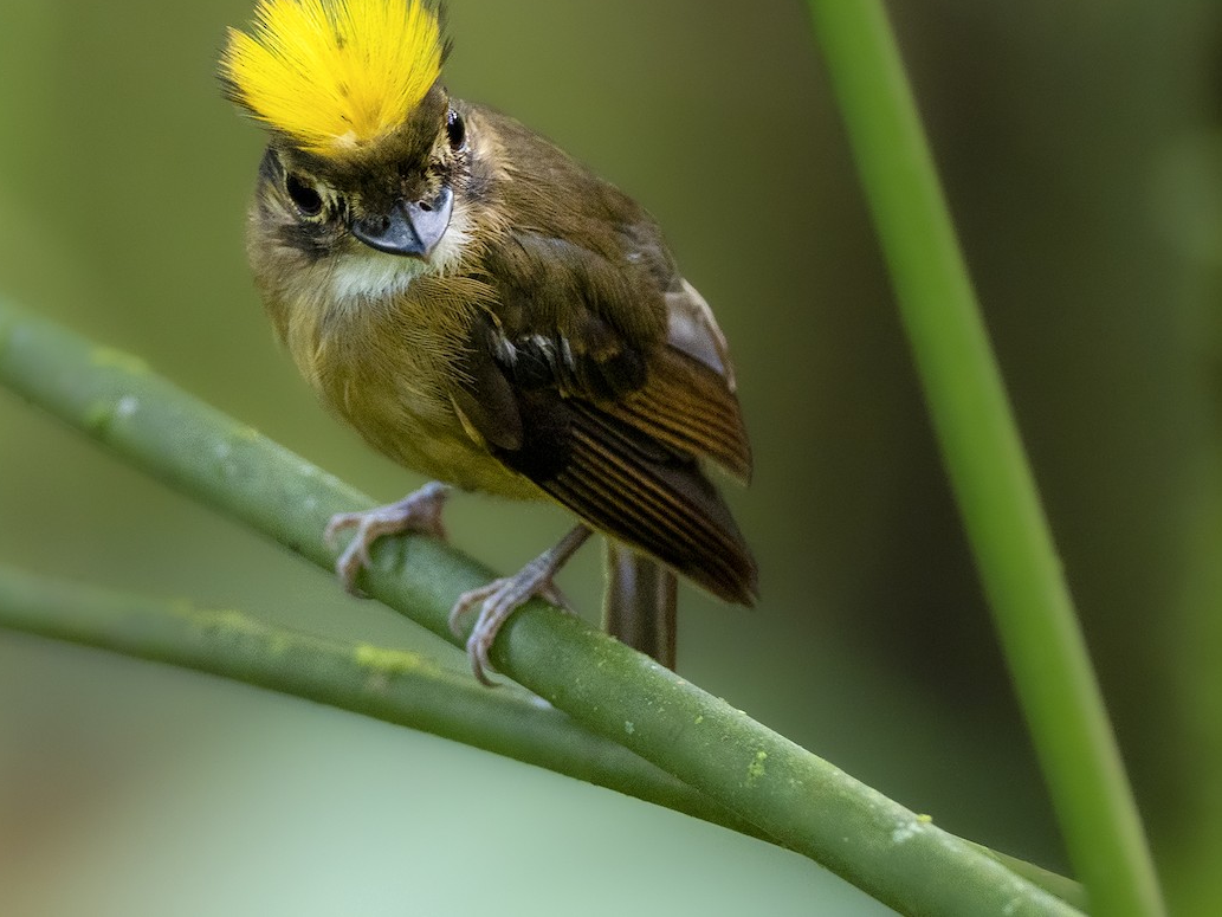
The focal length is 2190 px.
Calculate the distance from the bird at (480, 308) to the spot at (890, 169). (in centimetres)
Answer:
9.6
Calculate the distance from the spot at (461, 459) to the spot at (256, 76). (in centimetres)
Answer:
6.1
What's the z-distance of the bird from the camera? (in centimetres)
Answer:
26.1
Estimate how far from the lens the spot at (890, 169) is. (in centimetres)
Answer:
17.4
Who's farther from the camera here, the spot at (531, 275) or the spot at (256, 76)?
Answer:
spot at (531, 275)
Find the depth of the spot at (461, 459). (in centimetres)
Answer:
26.5
